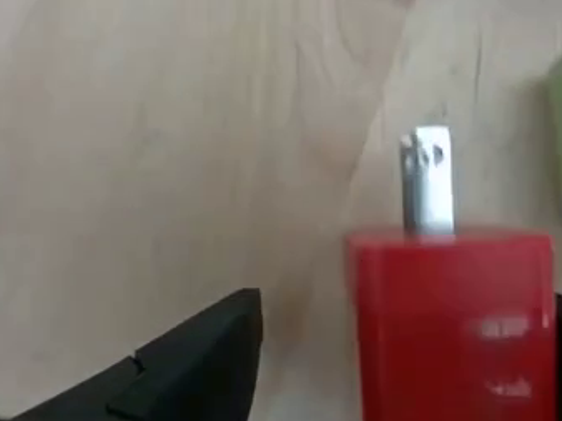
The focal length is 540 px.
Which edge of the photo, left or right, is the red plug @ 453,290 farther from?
Left
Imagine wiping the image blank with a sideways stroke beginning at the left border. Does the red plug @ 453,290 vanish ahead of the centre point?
No
